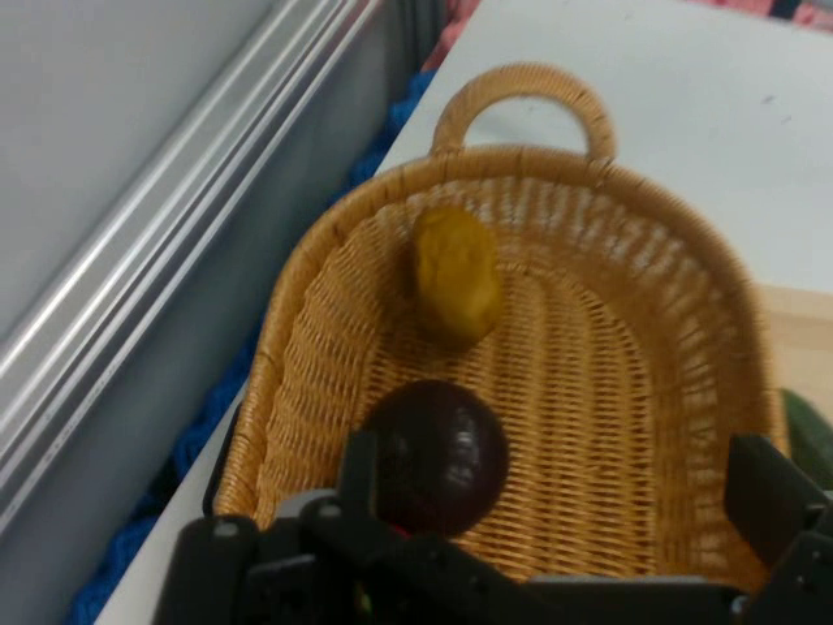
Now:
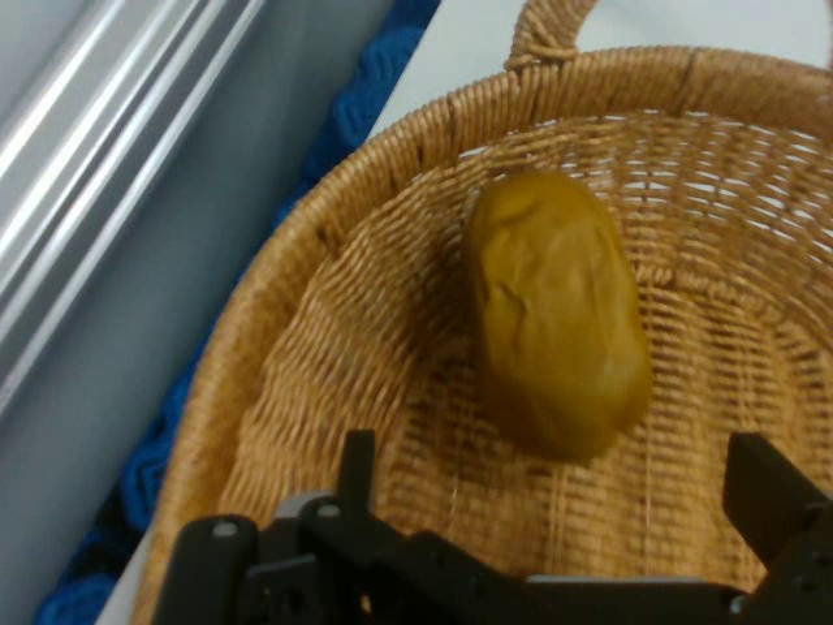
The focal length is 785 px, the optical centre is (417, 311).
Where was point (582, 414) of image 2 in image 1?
[465, 315]
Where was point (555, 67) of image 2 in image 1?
[453, 153]
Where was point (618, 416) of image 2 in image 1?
[483, 317]
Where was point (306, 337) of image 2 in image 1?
[325, 286]
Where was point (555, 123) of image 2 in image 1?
[457, 182]
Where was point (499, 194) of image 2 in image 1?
[427, 214]
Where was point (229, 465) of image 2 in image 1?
[288, 337]
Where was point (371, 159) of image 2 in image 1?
[361, 193]
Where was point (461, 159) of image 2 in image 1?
[408, 200]
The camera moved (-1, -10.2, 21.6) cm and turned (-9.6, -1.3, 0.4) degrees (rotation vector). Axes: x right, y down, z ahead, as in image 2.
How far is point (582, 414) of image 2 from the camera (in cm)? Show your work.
In image 1: (465, 315)
Lens distortion: small
Corrected for the turn = (465, 315) rotated by (9.6, 1.3, -0.4) degrees = (483, 182)
Parallax in y = 182 - 414 = -232 px
Pixels from centre = 182 - 311 = -129 px
Depth = (focal length * move down - pixels from centre * move ahead) / parallax = (785 * (-10.2) - (-129) * 21.6) / (-232) = (-8007 - (-2786.4)) / (-232) = -5220.6 / (-232) = 22.5 cm
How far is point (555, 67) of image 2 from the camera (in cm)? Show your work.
In image 1: (453, 153)
Lens distortion: small
Corrected for the turn = (453, 153) rotated by (9.6, 1.3, -0.4) degrees = (472, 9)
Parallax in x = 472 - 555 = -83 px
Pixels from centre = 472 - 417 = 55 px
Depth = (focal length * move right - pixels from centre * move ahead) / parallax = (785 * (-1) - 55 * 21.6) / (-83) = (-785 - 1188) / (-83) = -1973 / (-83) = 23.8 cm
